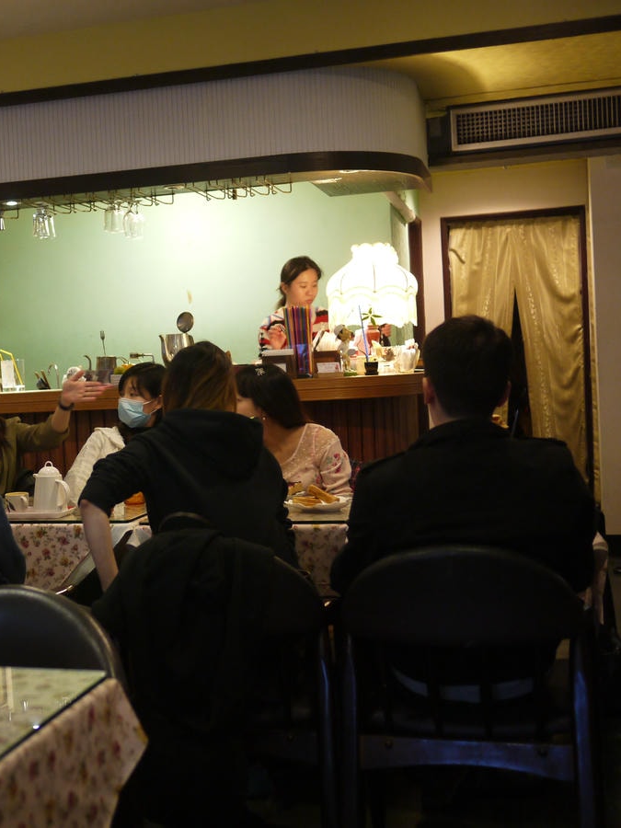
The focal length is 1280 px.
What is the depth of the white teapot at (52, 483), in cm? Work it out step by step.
Edges: (49, 461), (49, 512)
True span ≈ 17.2 cm
Span in the image = 512 − 461 = 51 px
Distance = focal length × true span ÷ span in the image = 1280 × 17.2 ÷ 51 = 431.7 cm
